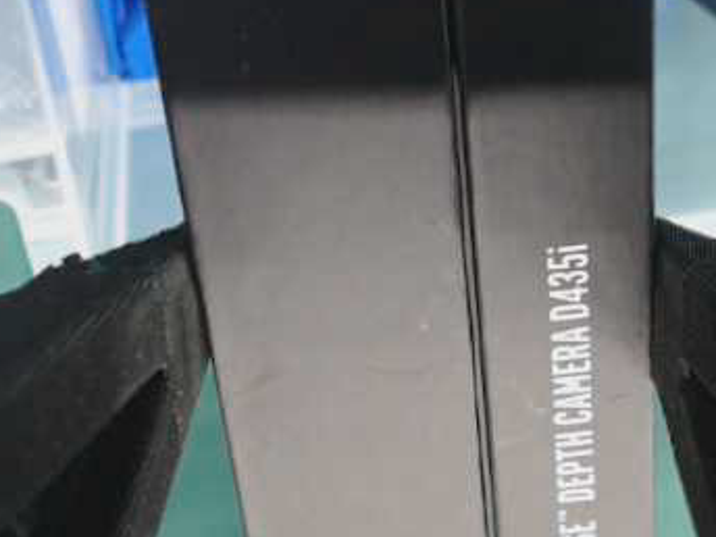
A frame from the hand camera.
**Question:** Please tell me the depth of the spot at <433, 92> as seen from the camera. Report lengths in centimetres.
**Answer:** Roughly 14.2 cm from the viewpoint.

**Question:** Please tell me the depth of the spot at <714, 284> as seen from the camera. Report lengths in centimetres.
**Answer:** Roughly 12.9 cm from the viewpoint.

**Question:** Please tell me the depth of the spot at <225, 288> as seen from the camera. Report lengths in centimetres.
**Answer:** Roughly 15.3 cm from the viewpoint.

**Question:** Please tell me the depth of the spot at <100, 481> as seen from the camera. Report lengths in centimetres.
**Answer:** Roughly 13.8 cm from the viewpoint.

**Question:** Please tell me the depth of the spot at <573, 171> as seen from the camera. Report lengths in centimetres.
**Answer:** Roughly 14.6 cm from the viewpoint.

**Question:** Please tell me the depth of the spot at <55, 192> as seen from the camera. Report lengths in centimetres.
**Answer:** Roughly 29.5 cm from the viewpoint.

